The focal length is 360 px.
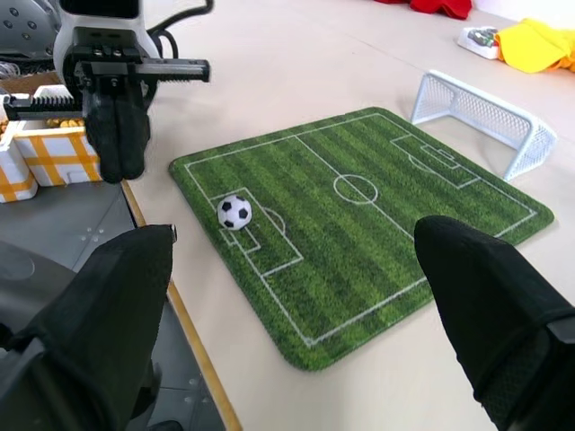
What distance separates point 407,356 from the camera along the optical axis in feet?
0.59

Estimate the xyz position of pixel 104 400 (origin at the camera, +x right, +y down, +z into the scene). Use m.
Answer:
(-0.032, 0.034, 0.063)

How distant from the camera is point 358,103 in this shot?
1.288ft

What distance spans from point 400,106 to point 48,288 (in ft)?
1.43

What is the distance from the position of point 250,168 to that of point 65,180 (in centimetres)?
144.6

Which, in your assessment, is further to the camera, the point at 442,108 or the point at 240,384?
the point at 442,108

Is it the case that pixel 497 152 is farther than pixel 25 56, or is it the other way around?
pixel 497 152

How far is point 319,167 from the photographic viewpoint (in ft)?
0.98

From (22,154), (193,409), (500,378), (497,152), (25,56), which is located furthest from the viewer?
(22,154)

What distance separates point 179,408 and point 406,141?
2.655 feet

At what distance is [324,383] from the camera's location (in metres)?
0.17

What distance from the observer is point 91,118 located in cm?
19.9

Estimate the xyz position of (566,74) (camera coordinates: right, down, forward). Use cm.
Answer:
(41.0, -20.2, 50.5)

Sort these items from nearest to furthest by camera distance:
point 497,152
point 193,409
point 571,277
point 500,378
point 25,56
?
point 500,378, point 571,277, point 25,56, point 497,152, point 193,409

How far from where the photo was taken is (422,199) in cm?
27.3

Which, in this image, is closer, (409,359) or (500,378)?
(500,378)

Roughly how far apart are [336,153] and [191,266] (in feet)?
0.55

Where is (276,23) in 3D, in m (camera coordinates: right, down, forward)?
(-0.011, -0.327, 0.605)

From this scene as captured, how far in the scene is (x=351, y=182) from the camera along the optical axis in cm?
28.4

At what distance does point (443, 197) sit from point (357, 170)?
71mm

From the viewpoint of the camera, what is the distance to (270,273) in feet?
0.70

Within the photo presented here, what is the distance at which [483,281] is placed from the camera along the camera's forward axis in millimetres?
71

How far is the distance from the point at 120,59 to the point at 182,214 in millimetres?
104
